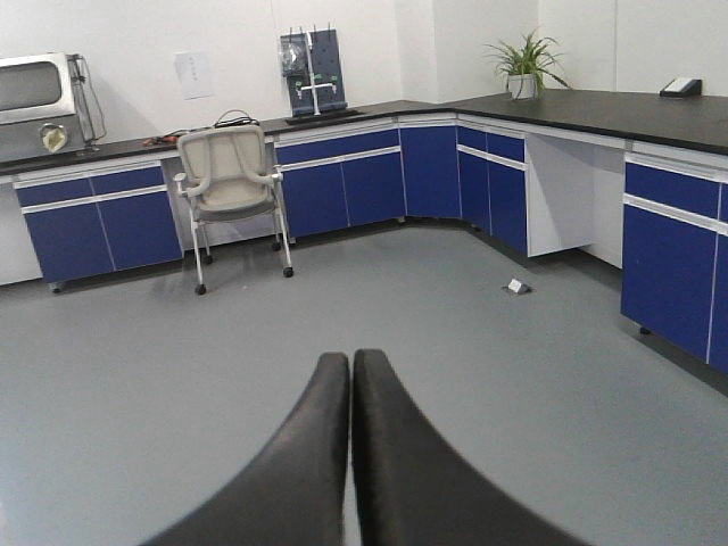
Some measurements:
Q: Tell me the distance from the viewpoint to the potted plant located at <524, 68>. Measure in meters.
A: I'd estimate 3.085 m.
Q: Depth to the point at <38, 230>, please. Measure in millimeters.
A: The camera is 3074 mm from the point at <38, 230>.
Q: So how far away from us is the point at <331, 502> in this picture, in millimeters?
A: The camera is 66 mm from the point at <331, 502>.
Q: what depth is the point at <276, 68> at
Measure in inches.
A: Around 147.2 in.
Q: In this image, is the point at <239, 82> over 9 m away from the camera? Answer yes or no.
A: No
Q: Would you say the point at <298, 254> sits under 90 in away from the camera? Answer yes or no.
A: No
